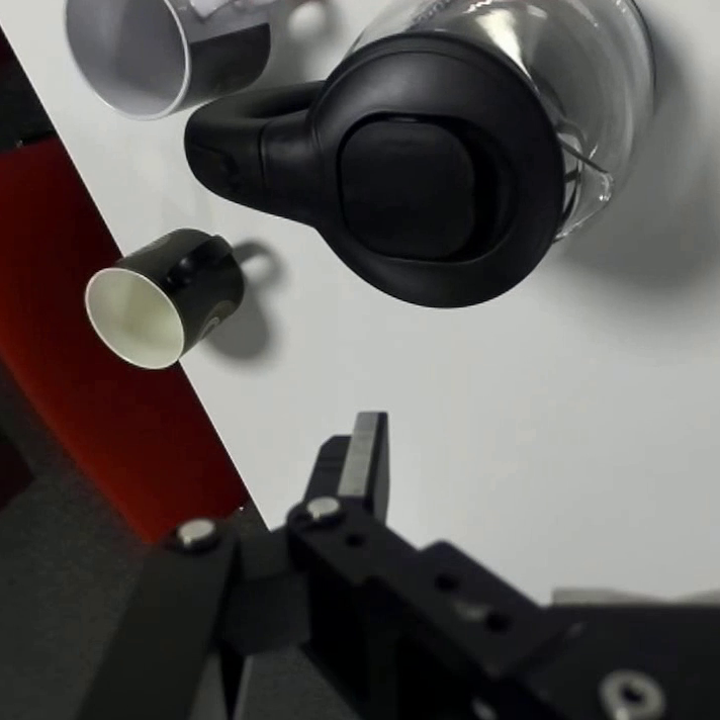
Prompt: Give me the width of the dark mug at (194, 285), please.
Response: My estimate is 84 mm.

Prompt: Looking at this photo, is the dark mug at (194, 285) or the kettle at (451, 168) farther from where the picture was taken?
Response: The dark mug is further away.

